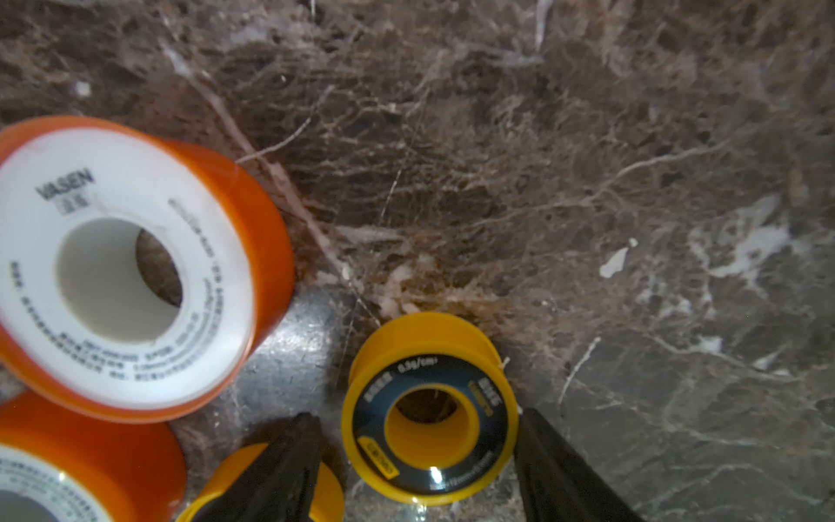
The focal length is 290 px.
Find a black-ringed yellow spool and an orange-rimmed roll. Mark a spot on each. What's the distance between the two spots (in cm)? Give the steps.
Black-ringed yellow spool: at (427, 464), depth ≈ 9.4 cm
Orange-rimmed roll: at (126, 357), depth ≈ 7.8 cm
Difference across the image ≈ 8.9 cm
Depth difference = 9.4 - 7.8 = 1.6 cm
Straight-line distance = sqrt(difference across the image^2 + depth difference^2) = sqrt(8.9^2 + 1.6^2) = 9.0 cm
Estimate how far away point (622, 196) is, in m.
0.094
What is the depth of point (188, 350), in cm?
7.8
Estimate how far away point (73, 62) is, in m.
0.083
